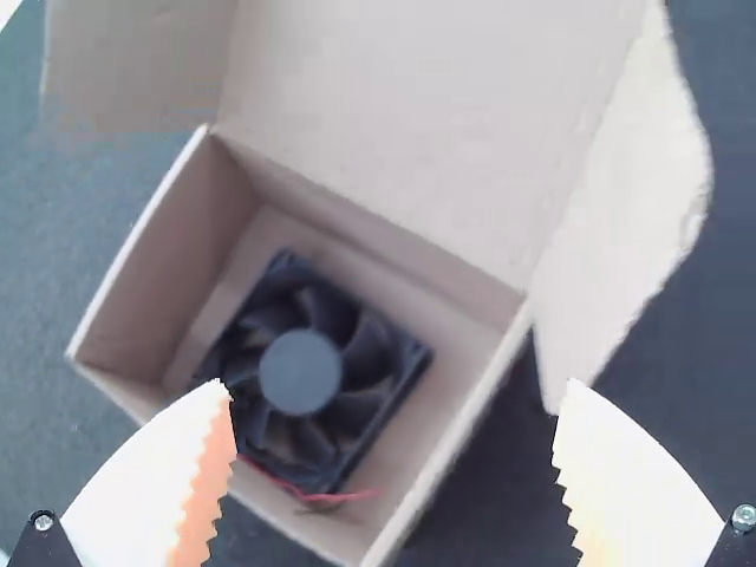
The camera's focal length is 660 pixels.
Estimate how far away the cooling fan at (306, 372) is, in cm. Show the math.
Actual size ≈ 9.8 cm
Edges: (246, 457), (358, 300)
Size in pixels = √((358 − 246)² + (457 − 300)²) = 193 px
Distance = focal length × actual size / size in pixels = 660 × 9.8 / 193 = 33.5 cm
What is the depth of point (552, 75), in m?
0.203
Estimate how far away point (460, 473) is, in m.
0.319
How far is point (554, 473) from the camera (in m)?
0.312
